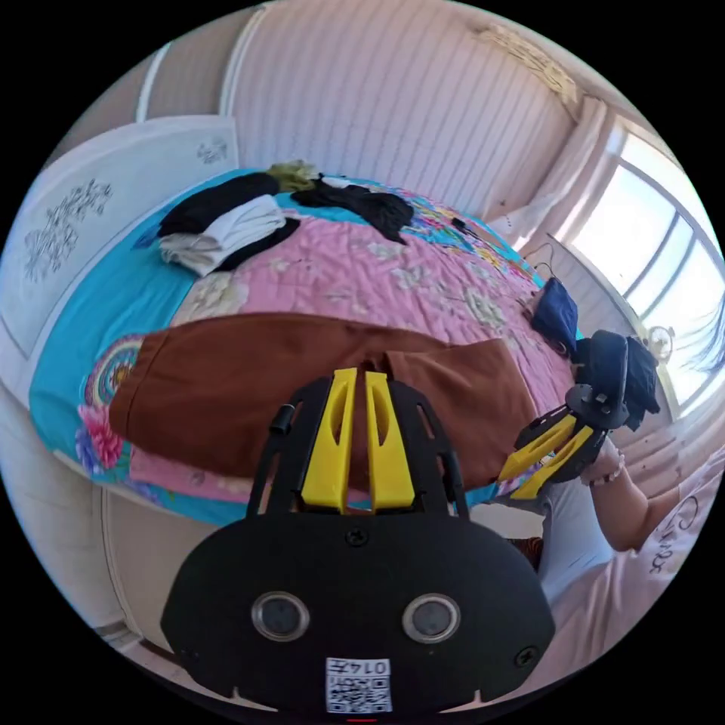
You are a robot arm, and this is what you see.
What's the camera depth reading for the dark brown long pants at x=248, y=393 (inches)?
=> ~9.8 inches
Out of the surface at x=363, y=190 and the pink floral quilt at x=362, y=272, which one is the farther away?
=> the surface at x=363, y=190
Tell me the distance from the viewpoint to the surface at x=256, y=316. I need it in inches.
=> ~12.4 inches
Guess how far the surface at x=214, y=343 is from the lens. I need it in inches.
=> ~10.2 inches
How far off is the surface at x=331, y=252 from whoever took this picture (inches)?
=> ~21.1 inches
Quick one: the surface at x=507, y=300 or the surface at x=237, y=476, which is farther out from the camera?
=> the surface at x=507, y=300
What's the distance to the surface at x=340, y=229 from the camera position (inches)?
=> ~25.8 inches
